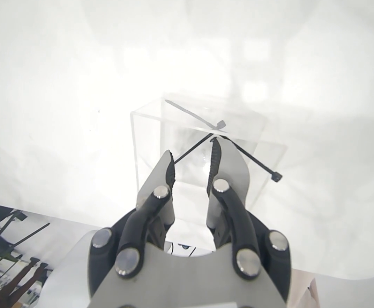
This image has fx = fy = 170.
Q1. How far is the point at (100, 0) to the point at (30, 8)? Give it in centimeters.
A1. 6.1cm

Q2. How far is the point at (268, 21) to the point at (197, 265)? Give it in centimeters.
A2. 12.5cm

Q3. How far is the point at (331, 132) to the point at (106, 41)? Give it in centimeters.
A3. 16.9cm

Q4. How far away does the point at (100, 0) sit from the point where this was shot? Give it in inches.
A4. 4.0in

